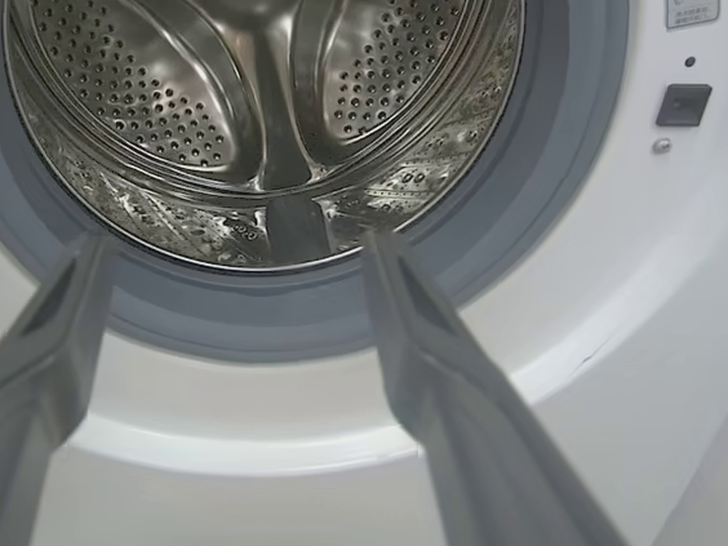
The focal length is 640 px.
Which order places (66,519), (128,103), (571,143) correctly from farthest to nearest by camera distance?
(128,103) > (66,519) > (571,143)

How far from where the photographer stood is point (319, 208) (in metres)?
0.736

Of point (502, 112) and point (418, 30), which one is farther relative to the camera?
point (418, 30)

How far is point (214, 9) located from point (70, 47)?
168 mm

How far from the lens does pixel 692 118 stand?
1.175 feet

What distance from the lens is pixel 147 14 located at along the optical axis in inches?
24.67

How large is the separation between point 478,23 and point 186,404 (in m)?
0.520

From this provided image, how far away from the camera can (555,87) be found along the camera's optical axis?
34.3 centimetres

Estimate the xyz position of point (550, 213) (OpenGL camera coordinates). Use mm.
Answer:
(102, 34, -378)

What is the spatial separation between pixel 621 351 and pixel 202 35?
1.626 ft

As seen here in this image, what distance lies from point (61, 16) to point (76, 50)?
4.0 centimetres

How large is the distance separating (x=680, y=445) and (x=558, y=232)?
20.1 cm

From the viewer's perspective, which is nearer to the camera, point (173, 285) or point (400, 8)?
point (173, 285)

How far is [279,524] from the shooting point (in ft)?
1.560

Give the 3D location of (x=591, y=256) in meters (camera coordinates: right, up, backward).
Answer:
(0.131, 0.011, -0.403)

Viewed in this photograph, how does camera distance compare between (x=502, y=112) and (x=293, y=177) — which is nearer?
(x=502, y=112)

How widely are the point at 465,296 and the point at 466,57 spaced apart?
0.404 metres

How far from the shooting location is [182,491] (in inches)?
17.23

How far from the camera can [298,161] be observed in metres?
0.763

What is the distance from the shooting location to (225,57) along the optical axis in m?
0.666

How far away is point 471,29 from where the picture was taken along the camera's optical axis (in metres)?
0.711

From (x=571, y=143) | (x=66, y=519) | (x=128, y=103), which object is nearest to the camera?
(x=571, y=143)

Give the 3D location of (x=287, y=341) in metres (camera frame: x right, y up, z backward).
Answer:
(-0.049, -0.043, -0.403)
